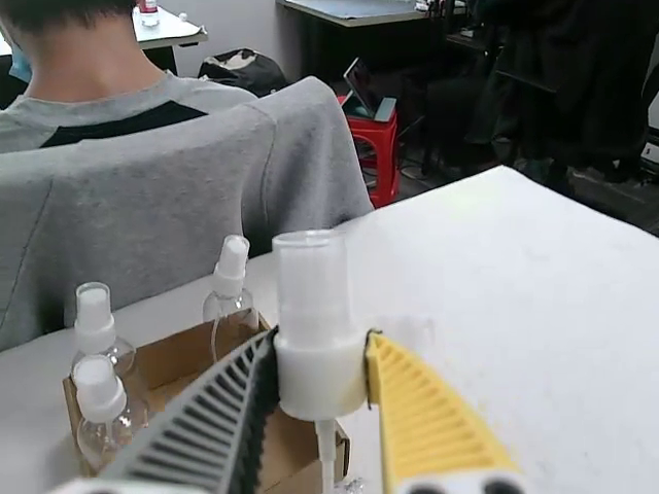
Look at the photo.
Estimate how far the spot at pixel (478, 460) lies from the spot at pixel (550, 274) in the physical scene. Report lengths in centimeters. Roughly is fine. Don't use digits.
forty-eight centimetres

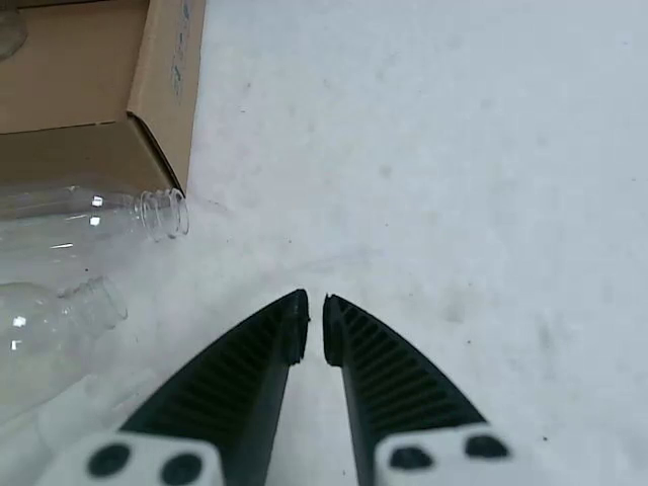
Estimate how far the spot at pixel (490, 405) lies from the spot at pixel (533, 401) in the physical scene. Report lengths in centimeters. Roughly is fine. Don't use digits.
two centimetres

